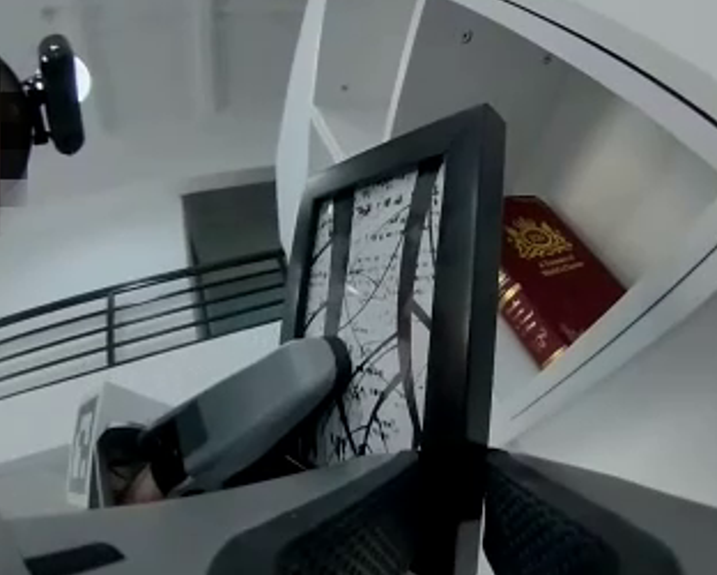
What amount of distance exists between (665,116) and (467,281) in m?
0.128

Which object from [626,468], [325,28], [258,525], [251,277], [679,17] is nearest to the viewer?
[258,525]

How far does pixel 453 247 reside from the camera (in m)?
0.114

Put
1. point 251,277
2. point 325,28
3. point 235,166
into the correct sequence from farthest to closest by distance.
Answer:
point 235,166 > point 251,277 > point 325,28

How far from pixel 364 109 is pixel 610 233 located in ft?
1.632

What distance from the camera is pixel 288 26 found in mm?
3745

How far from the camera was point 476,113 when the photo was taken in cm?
11.3

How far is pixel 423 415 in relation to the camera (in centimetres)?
10.5

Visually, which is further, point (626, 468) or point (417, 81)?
point (626, 468)

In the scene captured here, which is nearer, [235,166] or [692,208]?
[692,208]

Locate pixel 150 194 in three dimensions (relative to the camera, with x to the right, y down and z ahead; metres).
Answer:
(-2.338, -0.991, 3.737)

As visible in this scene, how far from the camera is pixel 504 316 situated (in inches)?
13.48

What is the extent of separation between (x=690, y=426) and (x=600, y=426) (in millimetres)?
161

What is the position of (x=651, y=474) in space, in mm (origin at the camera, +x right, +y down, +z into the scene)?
(426, 300, 370)

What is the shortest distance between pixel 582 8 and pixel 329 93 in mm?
538

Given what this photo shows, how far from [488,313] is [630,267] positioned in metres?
0.371

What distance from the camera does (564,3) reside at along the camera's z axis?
0.460 feet

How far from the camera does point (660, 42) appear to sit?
0.105m

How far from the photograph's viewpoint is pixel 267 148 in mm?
4100

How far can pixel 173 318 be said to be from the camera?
295.1 cm

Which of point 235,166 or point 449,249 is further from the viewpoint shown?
point 235,166

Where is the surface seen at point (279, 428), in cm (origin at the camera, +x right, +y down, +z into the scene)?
(-3.2, 5.5, 13.5)

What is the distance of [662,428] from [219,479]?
532 millimetres
